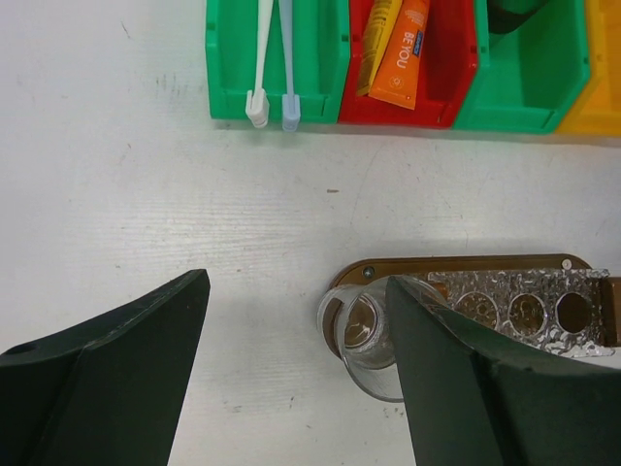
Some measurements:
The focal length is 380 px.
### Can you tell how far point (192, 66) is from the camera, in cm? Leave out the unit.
37.8

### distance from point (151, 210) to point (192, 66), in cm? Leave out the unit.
14.9

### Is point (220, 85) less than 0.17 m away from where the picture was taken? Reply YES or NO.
NO

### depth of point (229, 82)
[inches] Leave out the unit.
14.8

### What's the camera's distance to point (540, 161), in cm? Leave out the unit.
44.0

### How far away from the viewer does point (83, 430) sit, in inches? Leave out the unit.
2.8

